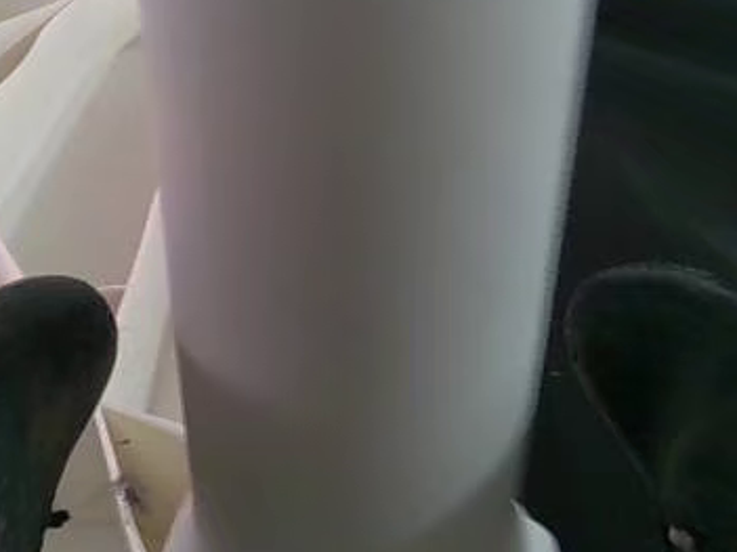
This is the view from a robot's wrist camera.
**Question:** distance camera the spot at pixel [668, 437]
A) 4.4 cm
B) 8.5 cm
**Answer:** B)

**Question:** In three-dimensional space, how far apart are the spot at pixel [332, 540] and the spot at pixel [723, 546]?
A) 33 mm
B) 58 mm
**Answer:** A)

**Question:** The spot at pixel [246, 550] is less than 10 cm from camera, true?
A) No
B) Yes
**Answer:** B)

